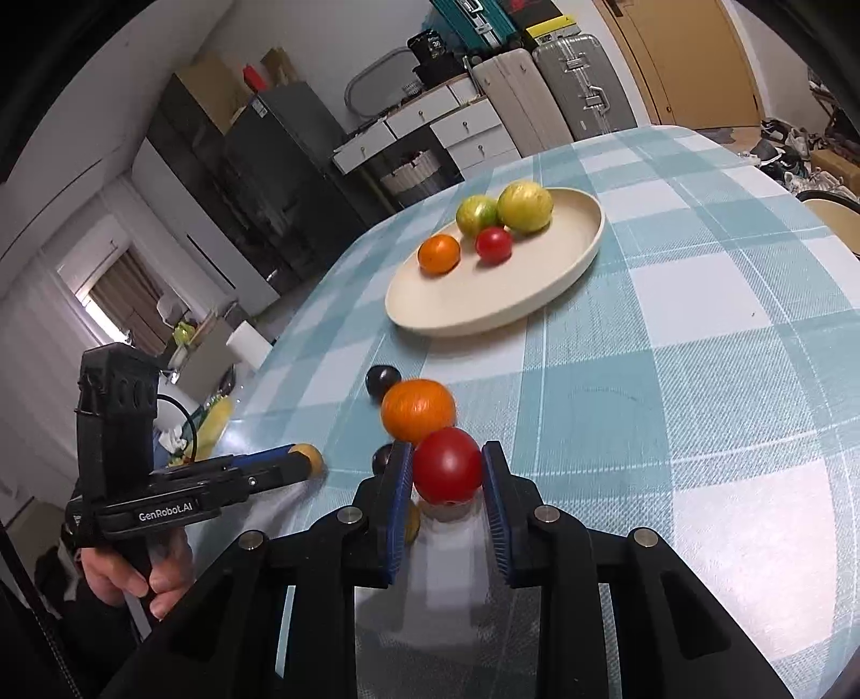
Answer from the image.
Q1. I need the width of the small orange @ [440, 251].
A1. 0.040 m

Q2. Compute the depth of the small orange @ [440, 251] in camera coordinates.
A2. 0.289 m

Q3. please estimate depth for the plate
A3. 0.254 m

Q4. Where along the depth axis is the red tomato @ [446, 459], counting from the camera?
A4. 0.116 m

